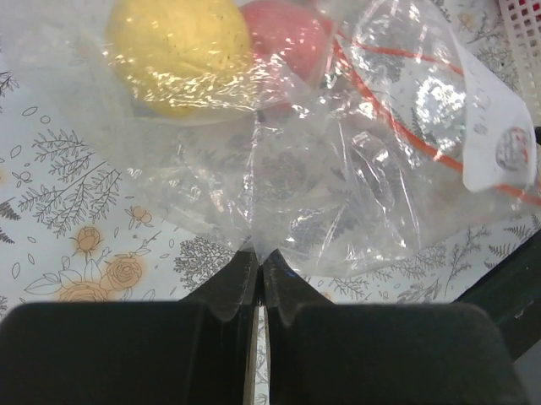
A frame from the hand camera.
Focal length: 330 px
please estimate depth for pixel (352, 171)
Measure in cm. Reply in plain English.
32.4 centimetres.
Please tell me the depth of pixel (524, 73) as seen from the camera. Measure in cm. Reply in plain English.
It's 37.0 centimetres away.
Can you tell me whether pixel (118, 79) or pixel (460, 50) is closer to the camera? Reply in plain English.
That's pixel (118, 79).
